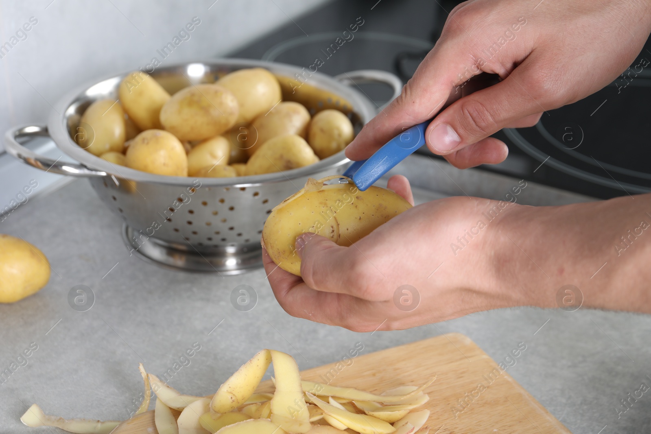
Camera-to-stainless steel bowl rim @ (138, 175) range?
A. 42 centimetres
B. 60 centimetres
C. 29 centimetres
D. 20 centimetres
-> B.
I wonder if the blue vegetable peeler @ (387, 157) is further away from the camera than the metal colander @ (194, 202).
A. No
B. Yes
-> A.
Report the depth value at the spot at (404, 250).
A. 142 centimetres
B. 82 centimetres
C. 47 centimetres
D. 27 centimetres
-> C.
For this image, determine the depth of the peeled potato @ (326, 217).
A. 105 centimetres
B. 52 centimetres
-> B.
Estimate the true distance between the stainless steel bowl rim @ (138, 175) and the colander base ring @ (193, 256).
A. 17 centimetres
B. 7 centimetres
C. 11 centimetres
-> C.
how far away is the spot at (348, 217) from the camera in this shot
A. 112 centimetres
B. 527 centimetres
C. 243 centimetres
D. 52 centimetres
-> D.
